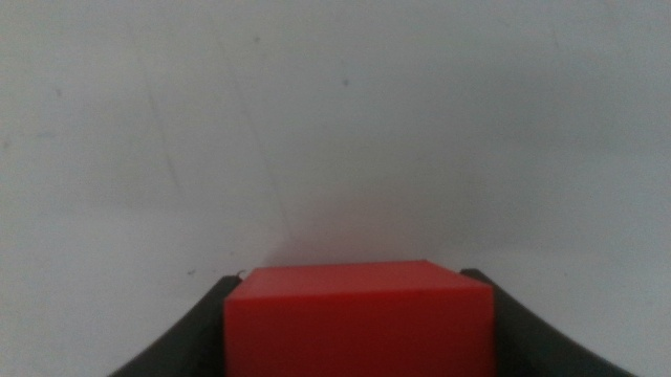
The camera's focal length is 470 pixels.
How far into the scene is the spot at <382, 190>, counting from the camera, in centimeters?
Approximately 14.2 centimeters.
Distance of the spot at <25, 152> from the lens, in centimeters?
13.1 centimeters.
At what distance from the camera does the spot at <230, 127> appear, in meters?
I'd estimate 0.139 meters.
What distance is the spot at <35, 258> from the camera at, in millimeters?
I'd say 129 millimeters.
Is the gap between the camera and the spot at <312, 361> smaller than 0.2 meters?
yes
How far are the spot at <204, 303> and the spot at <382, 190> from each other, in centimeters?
6.3 centimeters
